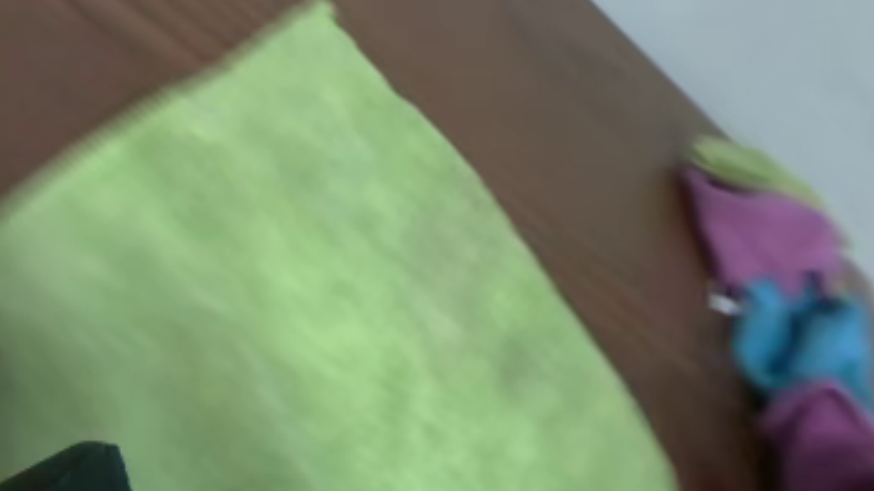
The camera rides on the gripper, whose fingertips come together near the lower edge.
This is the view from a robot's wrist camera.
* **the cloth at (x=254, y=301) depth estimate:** 0.274 metres
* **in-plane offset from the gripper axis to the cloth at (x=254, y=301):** left by 0.082 metres / down by 0.079 metres
